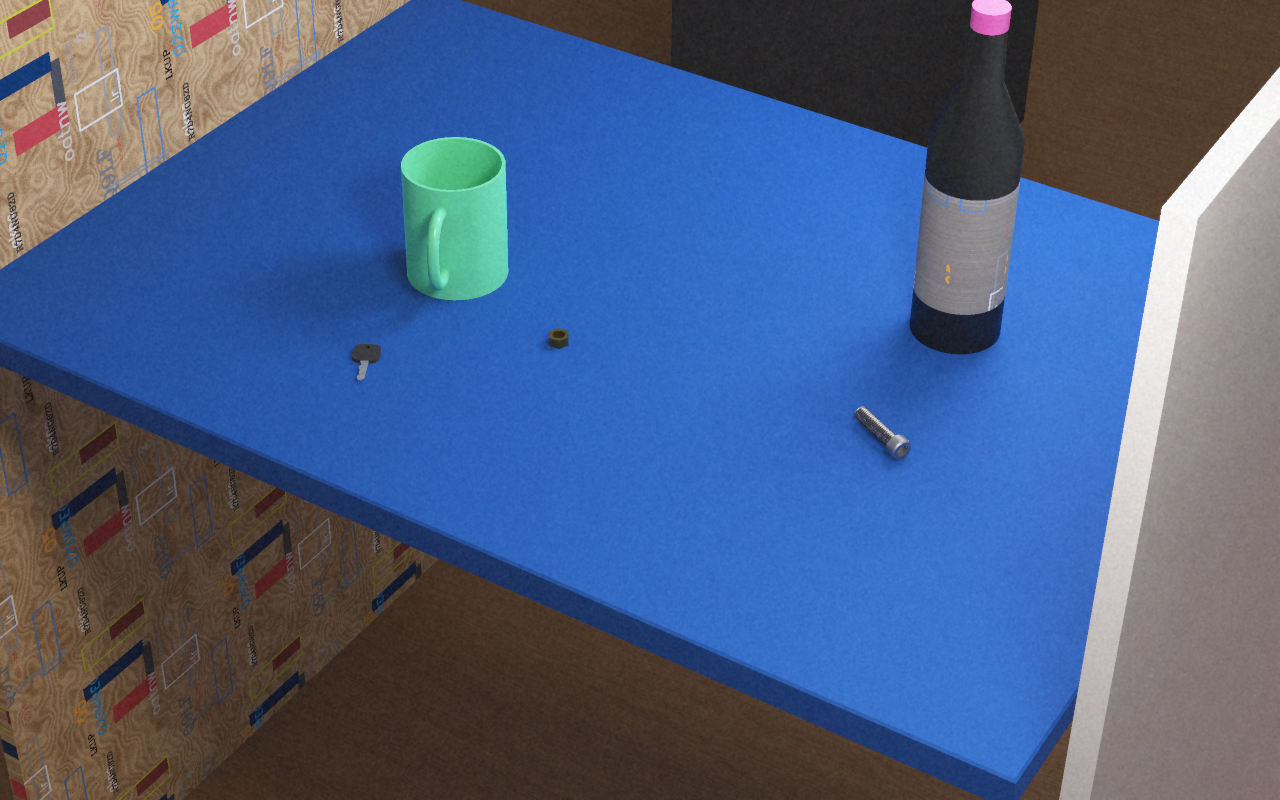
### What's the distance from my viewpoint to point (667,153)?
[1] 2.2 metres
[2] 3.7 metres
[3] 6.3 metres
[1]

### Find the real distance, not the image one, between the mug at (455,222) and the bottle at (969,198).
[1] 0.2 metres
[2] 0.4 metres
[2]

### Would the bolt at (884,434) be more than 0.9 metres from the camera in this shot?
[1] Yes
[2] No
[1]

